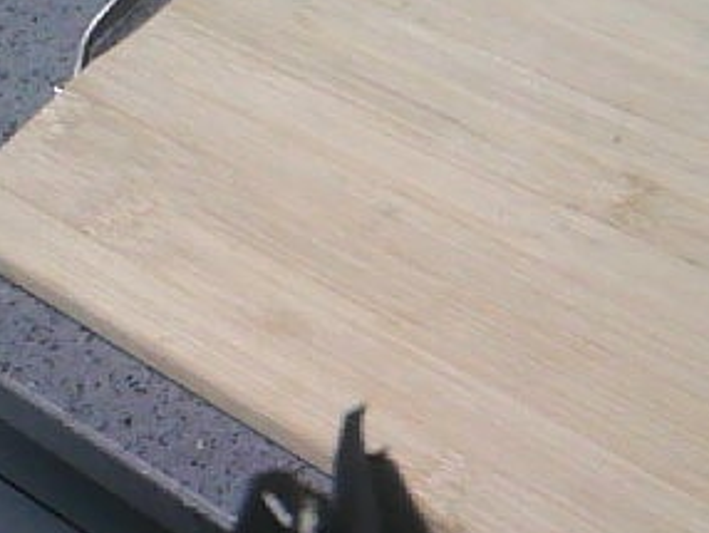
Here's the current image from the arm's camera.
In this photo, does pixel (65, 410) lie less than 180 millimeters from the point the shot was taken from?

no

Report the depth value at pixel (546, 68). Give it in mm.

414

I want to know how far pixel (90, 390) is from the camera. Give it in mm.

367

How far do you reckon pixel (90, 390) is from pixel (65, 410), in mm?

9

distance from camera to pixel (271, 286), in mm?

368

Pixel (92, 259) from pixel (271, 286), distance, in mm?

57

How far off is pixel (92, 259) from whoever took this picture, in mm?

376

